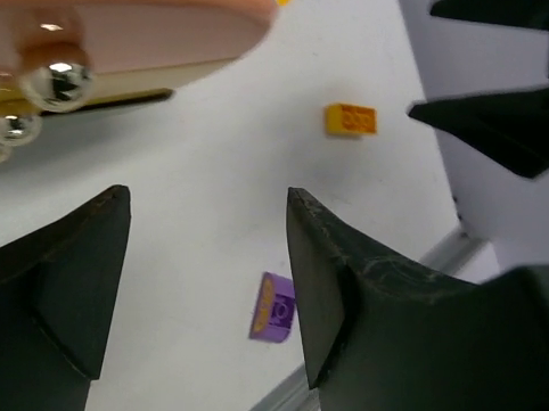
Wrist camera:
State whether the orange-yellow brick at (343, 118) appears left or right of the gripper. Aligning the TCP with the orange-yellow brick at (343, 118) requires a shift to the right.
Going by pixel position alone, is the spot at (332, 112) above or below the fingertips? In the 2D image, the spot at (332, 112) is above the fingertips.
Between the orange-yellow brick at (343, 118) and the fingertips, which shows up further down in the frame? In the frame, the fingertips appear further down.
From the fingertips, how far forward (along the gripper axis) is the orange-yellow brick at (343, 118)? In the pointing direction, the distance still to close between the jaws and the orange-yellow brick at (343, 118) is 10.2 inches.
